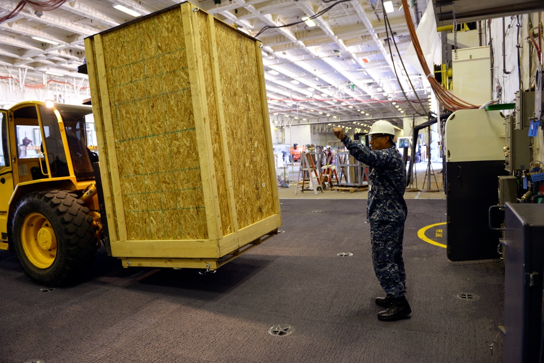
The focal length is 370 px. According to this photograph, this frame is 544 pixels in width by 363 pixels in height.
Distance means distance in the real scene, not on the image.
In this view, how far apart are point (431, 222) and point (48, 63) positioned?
48.4 ft

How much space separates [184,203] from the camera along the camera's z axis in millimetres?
3766

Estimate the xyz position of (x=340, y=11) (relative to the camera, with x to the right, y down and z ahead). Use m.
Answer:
(1.99, -4.92, 10.59)

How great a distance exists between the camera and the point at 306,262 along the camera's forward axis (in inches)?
195

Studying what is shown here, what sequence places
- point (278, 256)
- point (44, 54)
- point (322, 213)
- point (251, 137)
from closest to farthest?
point (251, 137) → point (278, 256) → point (322, 213) → point (44, 54)

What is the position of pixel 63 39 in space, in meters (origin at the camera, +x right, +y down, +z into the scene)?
(-6.55, -4.46, 11.51)

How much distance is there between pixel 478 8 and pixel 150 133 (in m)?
3.25

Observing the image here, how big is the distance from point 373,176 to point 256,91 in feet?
6.55

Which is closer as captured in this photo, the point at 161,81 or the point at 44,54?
the point at 161,81

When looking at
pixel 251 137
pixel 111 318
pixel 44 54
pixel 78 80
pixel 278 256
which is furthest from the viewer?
pixel 78 80

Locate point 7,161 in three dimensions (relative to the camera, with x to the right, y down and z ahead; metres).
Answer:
(-3.65, -0.28, 5.05)

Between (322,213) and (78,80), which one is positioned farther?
(78,80)

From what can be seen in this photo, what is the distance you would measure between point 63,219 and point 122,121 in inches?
51.3

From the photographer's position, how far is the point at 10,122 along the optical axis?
4980mm

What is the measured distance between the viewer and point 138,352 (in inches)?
111

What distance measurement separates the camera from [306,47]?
1320cm

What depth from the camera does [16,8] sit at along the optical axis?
26.7 feet

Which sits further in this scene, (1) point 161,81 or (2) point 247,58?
(2) point 247,58

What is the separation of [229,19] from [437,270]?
29.1 feet

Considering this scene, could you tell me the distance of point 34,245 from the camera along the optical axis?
463 cm

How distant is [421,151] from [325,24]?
2208cm

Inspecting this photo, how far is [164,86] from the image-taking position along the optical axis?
372 cm

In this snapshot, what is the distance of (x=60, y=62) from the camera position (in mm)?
13984
